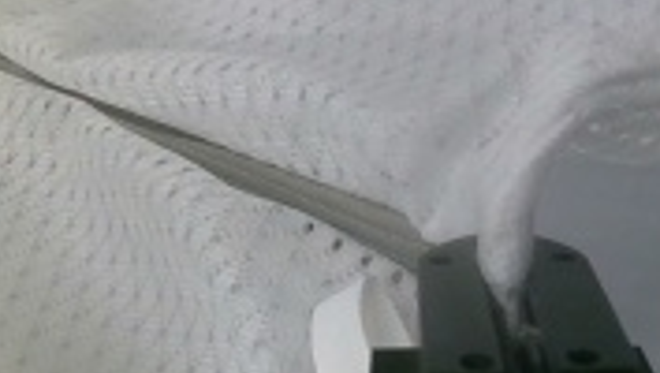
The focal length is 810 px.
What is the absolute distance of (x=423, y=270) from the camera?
10.8cm

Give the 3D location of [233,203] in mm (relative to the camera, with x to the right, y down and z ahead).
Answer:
(-21, 4, 184)

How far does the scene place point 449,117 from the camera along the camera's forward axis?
0.164 meters

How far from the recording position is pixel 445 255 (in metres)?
0.115

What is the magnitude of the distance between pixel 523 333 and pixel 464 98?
8.8 cm

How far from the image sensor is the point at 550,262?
0.104 metres

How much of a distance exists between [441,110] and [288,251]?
0.044 m

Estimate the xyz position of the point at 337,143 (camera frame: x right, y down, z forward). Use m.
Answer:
(0.002, -0.009, 0.172)

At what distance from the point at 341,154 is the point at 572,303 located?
8.8cm

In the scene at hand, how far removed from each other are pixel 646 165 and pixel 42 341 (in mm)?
146

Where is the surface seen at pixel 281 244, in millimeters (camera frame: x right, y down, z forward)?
(-10, 13, 175)

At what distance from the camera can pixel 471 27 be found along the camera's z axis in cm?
18.1

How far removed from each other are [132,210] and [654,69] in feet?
0.415

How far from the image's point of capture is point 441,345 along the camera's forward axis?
8.3 centimetres

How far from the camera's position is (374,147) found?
0.547 ft

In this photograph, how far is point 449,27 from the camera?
183 millimetres

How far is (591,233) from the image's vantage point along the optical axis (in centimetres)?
18.2
